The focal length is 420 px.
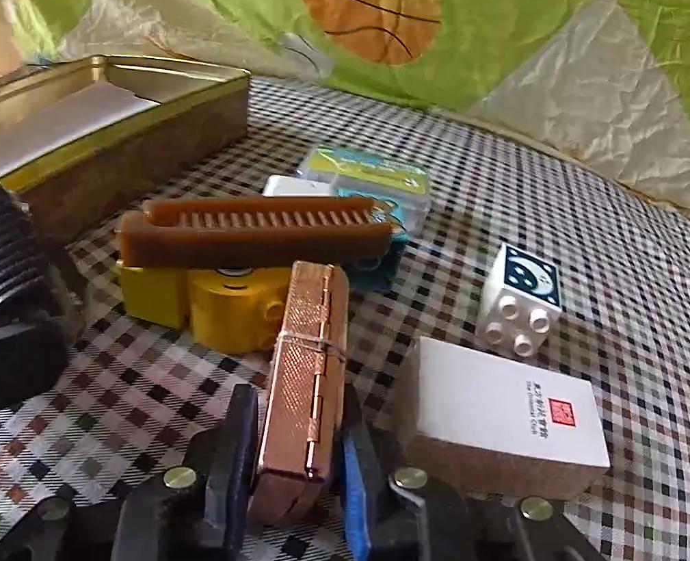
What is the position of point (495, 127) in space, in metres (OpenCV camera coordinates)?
(0.171, -0.168, 0.426)

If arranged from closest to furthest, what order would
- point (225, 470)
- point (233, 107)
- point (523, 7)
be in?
1. point (225, 470)
2. point (233, 107)
3. point (523, 7)

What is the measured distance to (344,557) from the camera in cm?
10.4

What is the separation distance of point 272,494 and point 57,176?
0.170m

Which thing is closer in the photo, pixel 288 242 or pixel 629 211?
pixel 288 242

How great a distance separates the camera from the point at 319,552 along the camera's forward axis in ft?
0.341

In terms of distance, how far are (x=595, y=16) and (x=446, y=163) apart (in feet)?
0.813

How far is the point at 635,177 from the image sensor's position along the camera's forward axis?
398 millimetres

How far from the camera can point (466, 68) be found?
0.387 meters

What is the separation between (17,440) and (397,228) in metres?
0.175

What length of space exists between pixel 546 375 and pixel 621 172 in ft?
1.298

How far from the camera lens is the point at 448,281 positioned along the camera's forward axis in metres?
0.216

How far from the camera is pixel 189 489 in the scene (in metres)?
0.069

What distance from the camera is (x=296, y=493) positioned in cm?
8.7

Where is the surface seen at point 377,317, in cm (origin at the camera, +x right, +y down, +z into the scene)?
(1.5, 1.6, 18.5)

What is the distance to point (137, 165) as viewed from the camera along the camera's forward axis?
0.211m

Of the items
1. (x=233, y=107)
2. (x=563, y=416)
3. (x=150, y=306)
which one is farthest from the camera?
(x=233, y=107)

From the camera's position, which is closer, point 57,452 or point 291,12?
point 57,452

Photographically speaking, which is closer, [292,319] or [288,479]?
[288,479]

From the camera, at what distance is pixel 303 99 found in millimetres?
410

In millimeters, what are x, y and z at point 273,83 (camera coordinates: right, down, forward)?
(-76, -227, 441)

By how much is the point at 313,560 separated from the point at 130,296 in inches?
4.53

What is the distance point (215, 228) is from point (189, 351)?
0.049 m
